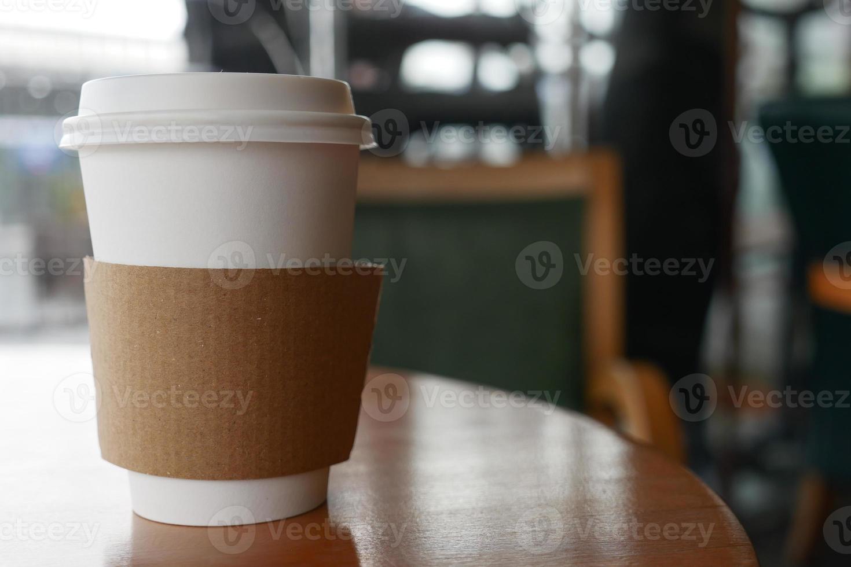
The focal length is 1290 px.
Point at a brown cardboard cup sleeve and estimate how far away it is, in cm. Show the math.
Position in the image: (228, 365)
Endpoints: (95, 373), (366, 360)
Size in pixels = sqrt((366 - 95)^2 + (373 - 360)^2) = 271 px
Actual size: about 7.9 cm
Distance = focal length * actual size / size in pixels = 1290 * 7.9 / 271 = 37.6 cm
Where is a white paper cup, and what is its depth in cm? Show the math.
Position in the image: (219, 213)
Endpoints: (213, 73), (233, 522)
Size in pixels = sqrt((233 - 213)^2 + (522 - 73)^2) = 449 px
Actual size: about 12.9 cm
Distance = focal length * actual size / size in pixels = 1290 * 12.9 / 449 = 37.1 cm
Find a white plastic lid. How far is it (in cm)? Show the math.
Position in the image: (215, 109)
Endpoints: (65, 121), (369, 119)
Size in pixels = sqrt((369 - 65)^2 + (121 - 119)^2) = 304 px
Actual size: about 8.6 cm
Distance = focal length * actual size / size in pixels = 1290 * 8.6 / 304 = 36.5 cm
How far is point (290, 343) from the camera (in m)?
0.376
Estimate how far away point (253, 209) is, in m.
0.372
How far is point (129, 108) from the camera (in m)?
0.370
